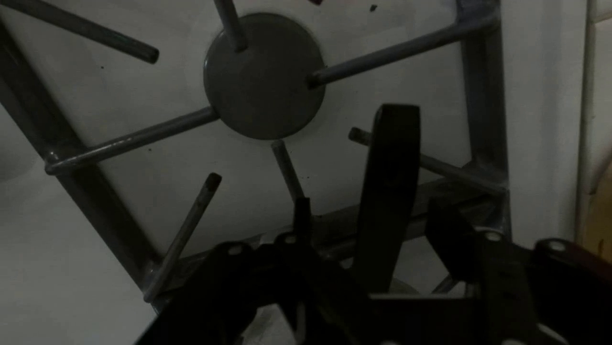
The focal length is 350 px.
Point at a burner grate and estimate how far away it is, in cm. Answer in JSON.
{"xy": [135, 137], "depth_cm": 18.3}
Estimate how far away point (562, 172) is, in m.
0.23
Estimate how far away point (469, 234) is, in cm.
13.0
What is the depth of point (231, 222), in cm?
25.1
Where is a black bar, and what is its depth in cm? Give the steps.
Pixel: (392, 191)
Opposite edges: (361, 193), (414, 202)
Size in the image = √((414 − 361)² + (202 − 193)²) = 54 px
Actual size ≈ 2.3 cm
Distance from the camera = focal length × actual size / size in the image = 350 × 2.3 / 54 = 14.9 cm
